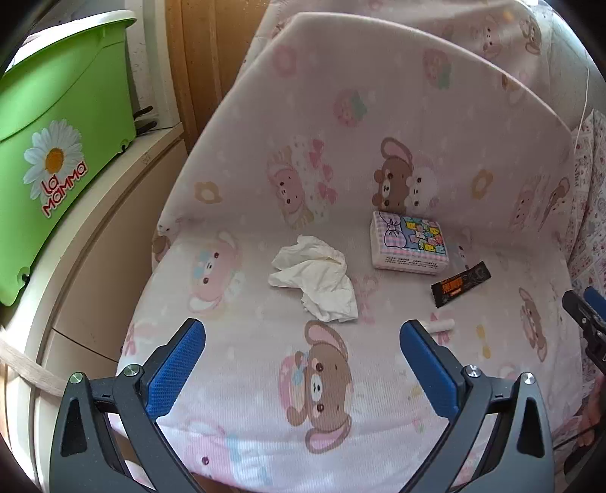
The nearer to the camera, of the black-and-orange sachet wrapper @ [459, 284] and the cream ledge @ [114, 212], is the black-and-orange sachet wrapper.
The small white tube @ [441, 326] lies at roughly 16.5 cm from the camera.
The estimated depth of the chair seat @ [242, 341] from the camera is 16.2 cm.
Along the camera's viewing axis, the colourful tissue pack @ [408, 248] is 18.4 cm out.
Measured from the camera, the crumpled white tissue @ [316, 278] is 18.5 cm away.
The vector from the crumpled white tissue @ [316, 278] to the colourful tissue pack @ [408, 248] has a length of 8.4 cm.
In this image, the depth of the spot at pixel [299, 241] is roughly 20.3 cm.
